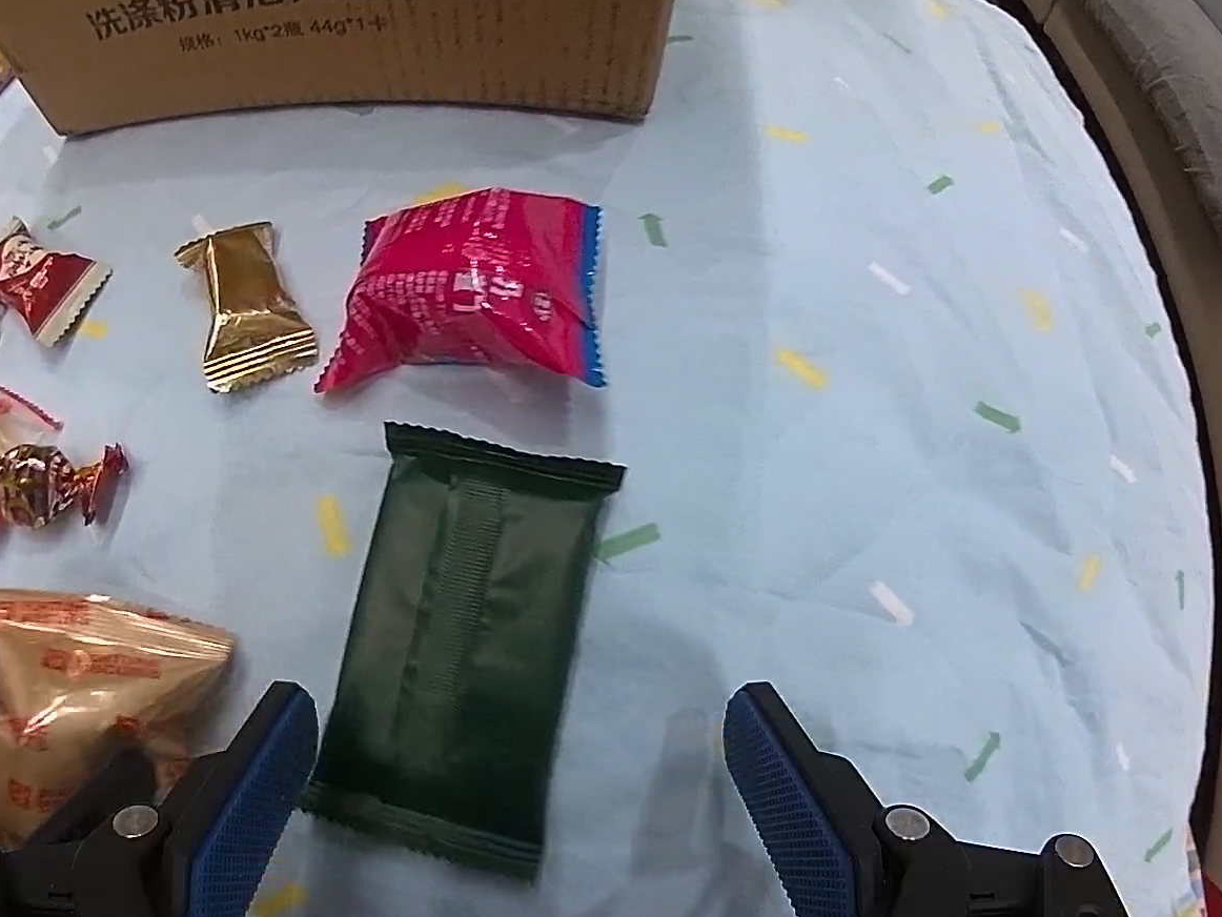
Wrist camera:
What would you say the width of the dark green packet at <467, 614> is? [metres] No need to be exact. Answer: Roughly 0.05m
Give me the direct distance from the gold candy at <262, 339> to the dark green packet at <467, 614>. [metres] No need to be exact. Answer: Roughly 0.09m
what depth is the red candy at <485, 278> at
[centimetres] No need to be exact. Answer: Roughly 13cm
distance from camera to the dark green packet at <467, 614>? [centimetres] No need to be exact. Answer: Roughly 13cm
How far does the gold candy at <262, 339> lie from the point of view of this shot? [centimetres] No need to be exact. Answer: Roughly 15cm
